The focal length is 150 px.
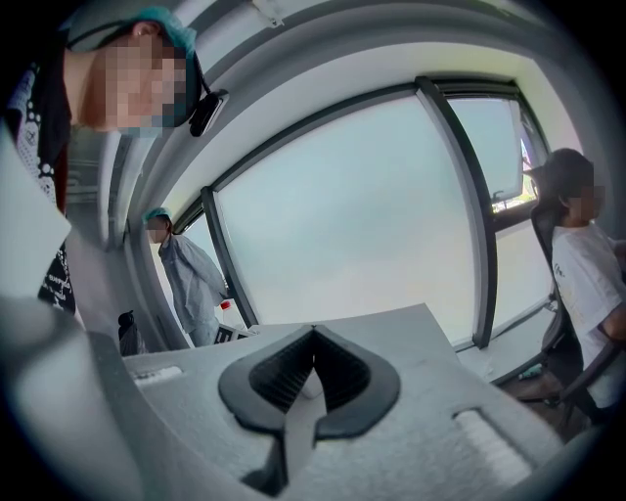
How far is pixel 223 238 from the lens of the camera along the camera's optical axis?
1060mm

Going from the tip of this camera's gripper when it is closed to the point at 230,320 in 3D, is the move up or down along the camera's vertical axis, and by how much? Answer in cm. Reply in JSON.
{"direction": "down", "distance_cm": 16.8}

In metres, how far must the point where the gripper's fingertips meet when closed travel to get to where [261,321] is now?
1.27

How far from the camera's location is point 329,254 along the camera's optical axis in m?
0.88

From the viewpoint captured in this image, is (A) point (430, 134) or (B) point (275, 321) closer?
(A) point (430, 134)

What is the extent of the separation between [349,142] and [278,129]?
0.43m

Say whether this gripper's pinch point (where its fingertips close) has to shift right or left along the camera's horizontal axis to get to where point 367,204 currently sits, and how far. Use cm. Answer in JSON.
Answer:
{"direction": "right", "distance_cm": 29.2}

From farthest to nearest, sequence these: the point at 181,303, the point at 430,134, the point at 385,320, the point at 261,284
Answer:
the point at 261,284 > the point at 181,303 > the point at 430,134 > the point at 385,320

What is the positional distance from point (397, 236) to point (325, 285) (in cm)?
51.7

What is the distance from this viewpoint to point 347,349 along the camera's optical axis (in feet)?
0.24

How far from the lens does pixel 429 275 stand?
0.72 meters

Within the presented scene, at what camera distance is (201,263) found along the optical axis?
2.762 feet

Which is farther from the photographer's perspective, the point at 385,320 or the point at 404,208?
the point at 404,208

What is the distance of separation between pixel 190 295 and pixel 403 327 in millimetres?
1132

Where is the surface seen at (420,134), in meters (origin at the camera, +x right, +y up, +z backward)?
(0.586, 0.657, -0.589)

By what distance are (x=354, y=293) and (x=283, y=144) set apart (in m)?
1.04

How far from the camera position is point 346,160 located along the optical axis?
2.449ft

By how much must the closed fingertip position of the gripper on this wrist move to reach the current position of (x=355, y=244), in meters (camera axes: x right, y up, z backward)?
(0.237, 0.100, -0.712)

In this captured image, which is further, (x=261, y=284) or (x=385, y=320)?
(x=261, y=284)

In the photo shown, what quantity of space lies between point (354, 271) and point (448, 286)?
1.914ft

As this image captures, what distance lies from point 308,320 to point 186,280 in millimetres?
870

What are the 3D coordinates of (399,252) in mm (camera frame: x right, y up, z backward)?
(468, -2, -753)

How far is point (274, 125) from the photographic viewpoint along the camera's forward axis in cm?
67.4

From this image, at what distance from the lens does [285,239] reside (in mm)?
949

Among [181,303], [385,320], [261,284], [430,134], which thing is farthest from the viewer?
[261,284]

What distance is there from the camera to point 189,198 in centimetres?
98.6

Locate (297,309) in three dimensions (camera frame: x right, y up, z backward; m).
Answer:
(-0.122, -0.413, -1.024)
